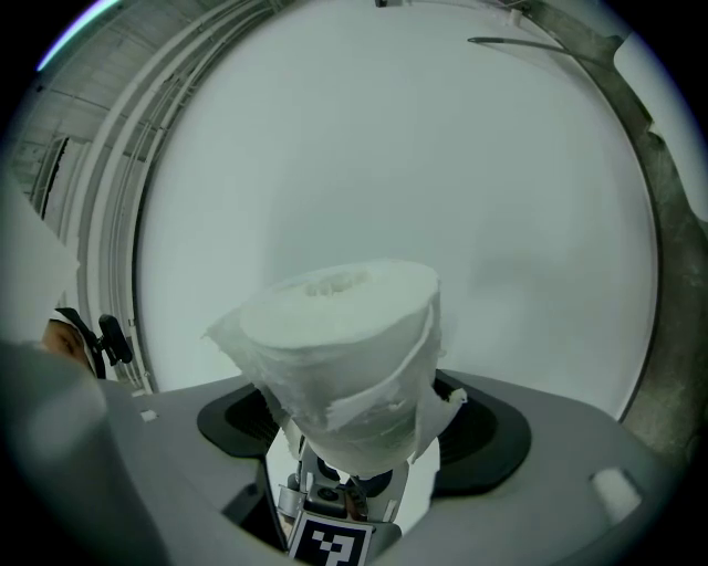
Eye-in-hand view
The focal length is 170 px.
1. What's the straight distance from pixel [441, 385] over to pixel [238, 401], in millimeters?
96 millimeters
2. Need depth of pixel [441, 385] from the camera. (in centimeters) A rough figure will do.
7 centimeters
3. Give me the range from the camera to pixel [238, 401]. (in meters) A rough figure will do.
0.05 meters
